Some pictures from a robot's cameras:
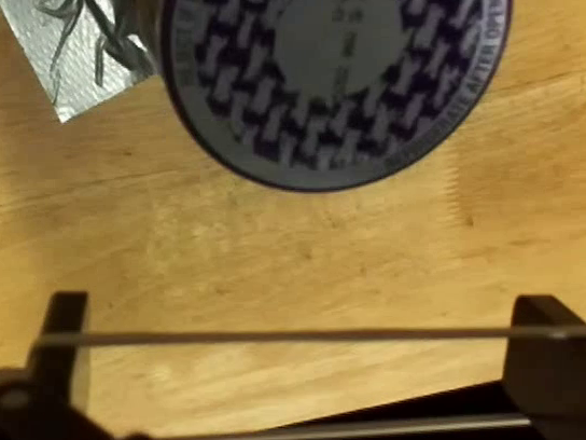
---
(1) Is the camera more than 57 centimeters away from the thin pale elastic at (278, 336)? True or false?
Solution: False.
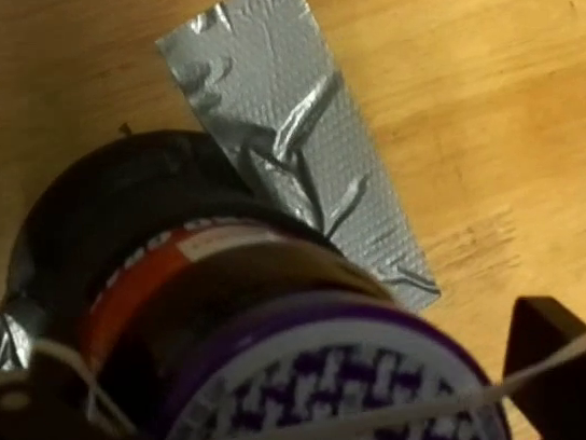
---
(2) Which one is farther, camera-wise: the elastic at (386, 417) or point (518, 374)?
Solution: Point (518, 374).
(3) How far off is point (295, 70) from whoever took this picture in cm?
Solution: Around 25.2 centimeters.
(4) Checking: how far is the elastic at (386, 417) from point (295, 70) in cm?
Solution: Around 14.1 centimeters.
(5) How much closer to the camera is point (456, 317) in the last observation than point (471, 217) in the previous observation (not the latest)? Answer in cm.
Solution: 4.9 centimeters.
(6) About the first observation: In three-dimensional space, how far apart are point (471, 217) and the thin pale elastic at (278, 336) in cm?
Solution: Around 9.3 centimeters.
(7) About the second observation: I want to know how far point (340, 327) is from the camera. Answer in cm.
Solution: Around 13.2 centimeters.
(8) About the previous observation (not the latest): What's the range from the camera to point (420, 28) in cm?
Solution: Around 15.6 centimeters.
